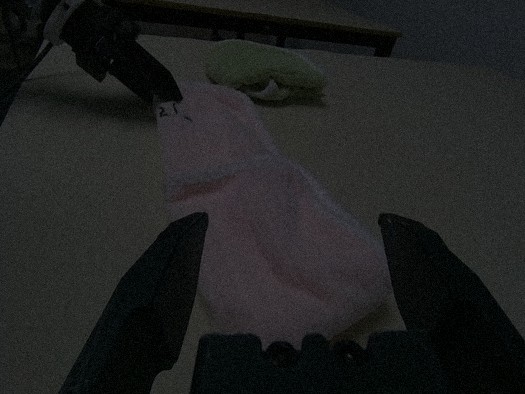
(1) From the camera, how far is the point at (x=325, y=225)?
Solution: approximately 22.4 cm
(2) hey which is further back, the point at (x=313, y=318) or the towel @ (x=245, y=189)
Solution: the towel @ (x=245, y=189)
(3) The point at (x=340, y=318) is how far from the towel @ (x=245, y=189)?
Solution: approximately 11.3 cm
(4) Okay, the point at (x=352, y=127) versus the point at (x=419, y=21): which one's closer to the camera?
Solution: the point at (x=352, y=127)
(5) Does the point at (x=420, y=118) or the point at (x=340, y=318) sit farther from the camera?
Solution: the point at (x=420, y=118)
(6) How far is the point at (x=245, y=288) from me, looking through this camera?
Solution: approximately 19.2 cm
